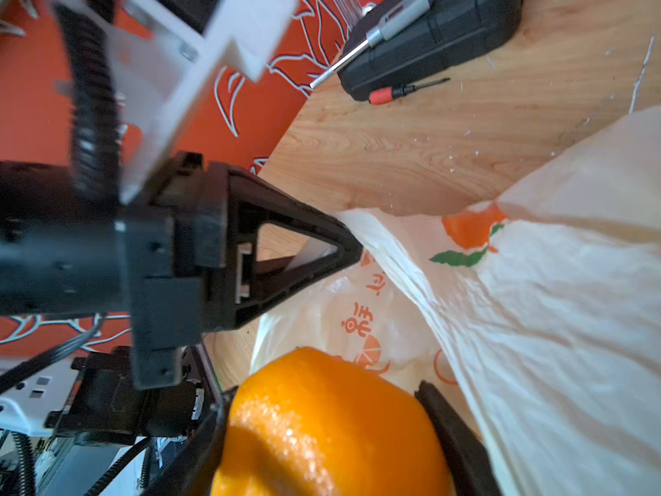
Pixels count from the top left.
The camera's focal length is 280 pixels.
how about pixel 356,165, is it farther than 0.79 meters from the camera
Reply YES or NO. NO
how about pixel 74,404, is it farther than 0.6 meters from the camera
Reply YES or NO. NO
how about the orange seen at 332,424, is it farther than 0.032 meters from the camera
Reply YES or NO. YES
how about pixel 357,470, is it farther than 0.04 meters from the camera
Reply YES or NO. YES
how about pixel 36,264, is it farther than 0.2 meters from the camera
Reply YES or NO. NO
